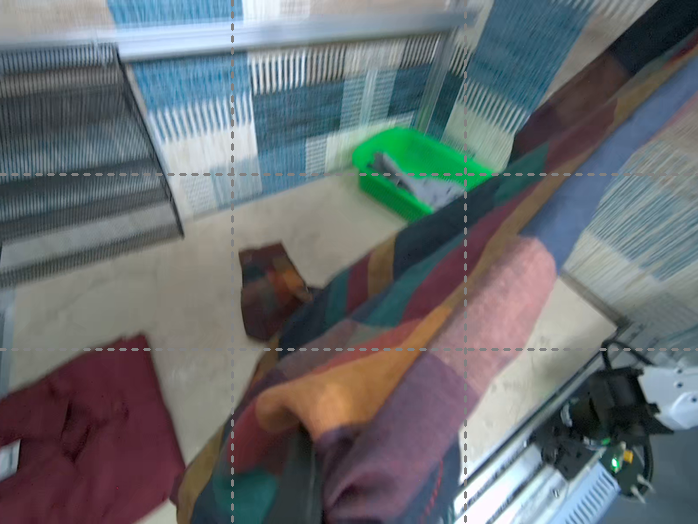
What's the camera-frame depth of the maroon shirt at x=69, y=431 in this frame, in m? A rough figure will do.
Approx. 0.40 m.

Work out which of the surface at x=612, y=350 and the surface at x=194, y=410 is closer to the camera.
The surface at x=194, y=410.

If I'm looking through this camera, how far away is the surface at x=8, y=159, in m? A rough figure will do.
Approx. 0.44 m.

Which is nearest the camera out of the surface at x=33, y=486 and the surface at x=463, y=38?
The surface at x=33, y=486.

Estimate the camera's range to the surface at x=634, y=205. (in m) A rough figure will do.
Approx. 0.65 m.

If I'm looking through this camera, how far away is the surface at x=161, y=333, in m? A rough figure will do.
Approx. 0.54 m.

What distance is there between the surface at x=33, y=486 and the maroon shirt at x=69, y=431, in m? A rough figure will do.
Approx. 0.06 m.

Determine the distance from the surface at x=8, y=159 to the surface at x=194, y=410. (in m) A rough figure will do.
Approx. 0.51 m.

